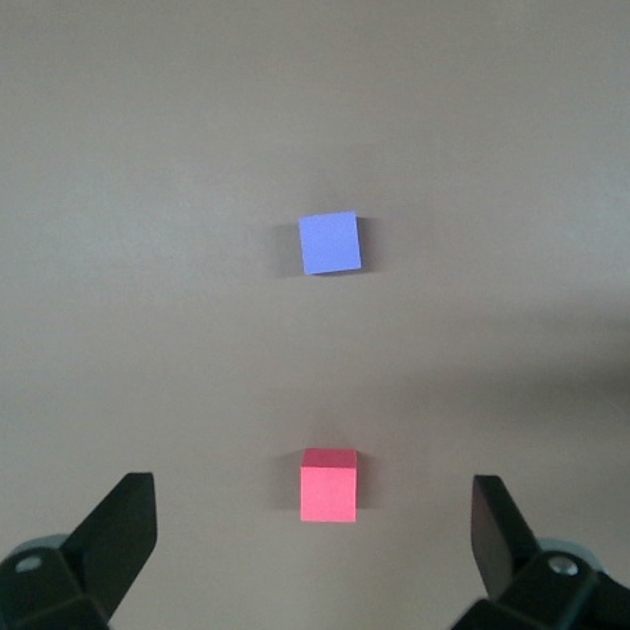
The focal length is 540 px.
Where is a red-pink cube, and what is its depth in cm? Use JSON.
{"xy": [329, 476], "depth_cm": 58.3}
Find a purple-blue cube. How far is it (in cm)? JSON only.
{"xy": [329, 235], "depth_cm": 56.7}
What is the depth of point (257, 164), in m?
0.619
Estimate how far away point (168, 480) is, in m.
0.644
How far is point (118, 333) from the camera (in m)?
0.632
